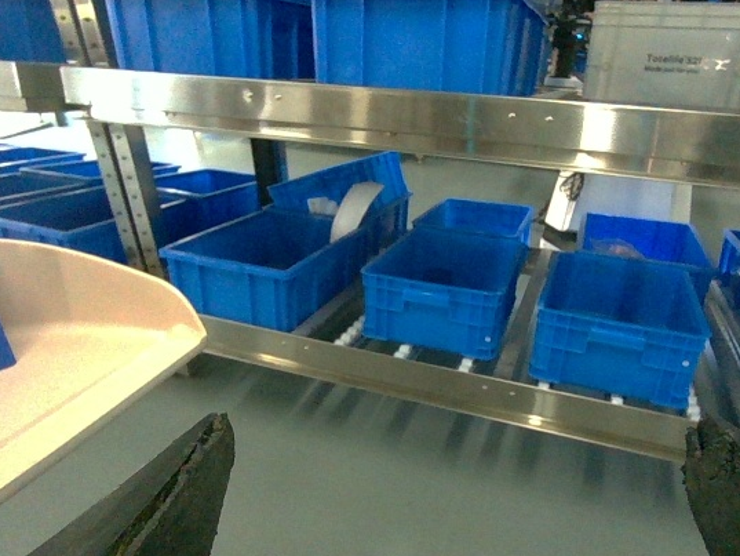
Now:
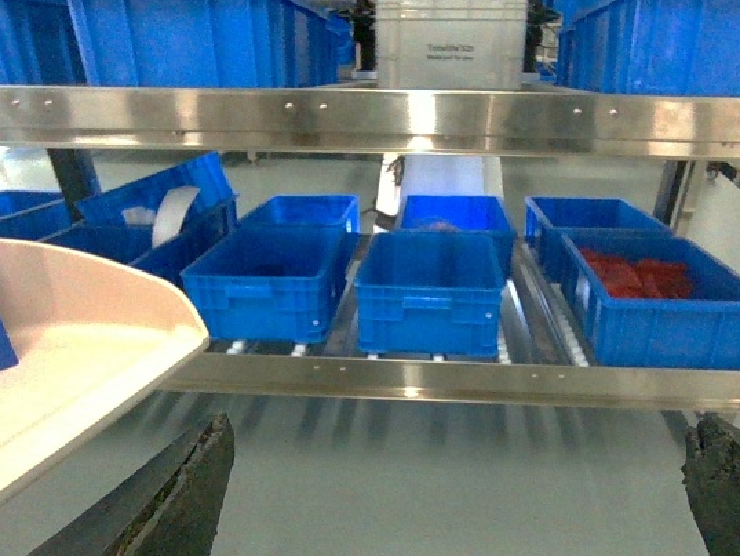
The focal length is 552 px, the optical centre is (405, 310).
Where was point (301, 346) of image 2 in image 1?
[468, 361]
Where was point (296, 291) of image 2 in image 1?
[474, 305]
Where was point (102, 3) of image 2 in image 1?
[343, 3]
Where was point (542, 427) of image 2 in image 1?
hidden
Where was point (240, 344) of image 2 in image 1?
[407, 348]
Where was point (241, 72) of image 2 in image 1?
[468, 77]
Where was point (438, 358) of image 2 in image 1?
[617, 399]
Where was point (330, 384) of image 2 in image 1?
[495, 406]
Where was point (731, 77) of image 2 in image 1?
out of view
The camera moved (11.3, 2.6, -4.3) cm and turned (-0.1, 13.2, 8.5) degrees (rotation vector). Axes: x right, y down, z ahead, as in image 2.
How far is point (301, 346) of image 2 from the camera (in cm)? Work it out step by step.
In image 1: (468, 361)
Lens distortion: small
With the camera's turn undone = (468, 361) rotated by (0.1, -13.2, -8.5) degrees = (348, 360)
Shift in x = 348 - 301 = 47 px
Pixels from centre = 348 - 405 = -57 px
Depth = (focal length · move right - pixels from centre · move ahead) / shift = (552 · 11.3 - (-57) · (-4.3)) / 47 = (6237.6 - 245.1) / 47 = 5992.5 / 47 = 127.5 cm
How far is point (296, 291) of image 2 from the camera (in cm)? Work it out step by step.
In image 1: (474, 305)
Lens distortion: small
With the camera's turn undone = (474, 305) rotated by (0.1, -13.2, -8.5) degrees = (345, 303)
Shift in x = 345 - 296 = 49 px
Pixels from centre = 345 - 405 = -60 px
Depth = (focal length · move right - pixels from centre · move ahead) / shift = (552 · 11.3 - (-60) · (-4.3)) / 49 = (6237.6 - 258) / 49 = 5979.6 / 49 = 122.0 cm
